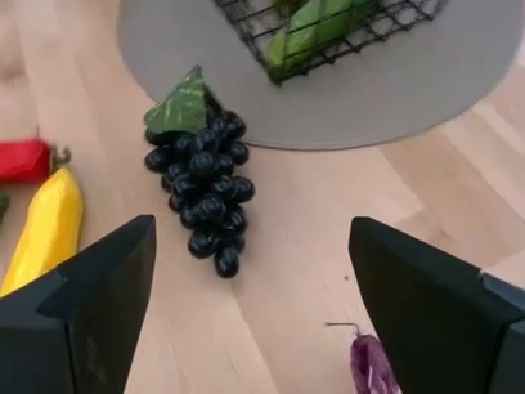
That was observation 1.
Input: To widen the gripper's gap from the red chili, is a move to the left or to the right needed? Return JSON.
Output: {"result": "right"}
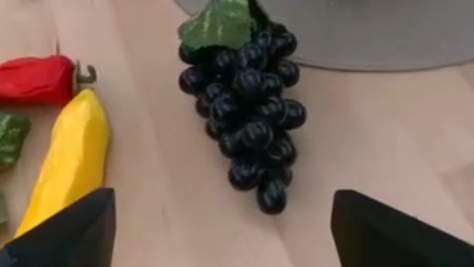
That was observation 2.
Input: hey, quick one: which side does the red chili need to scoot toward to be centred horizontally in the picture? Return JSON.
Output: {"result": "right"}
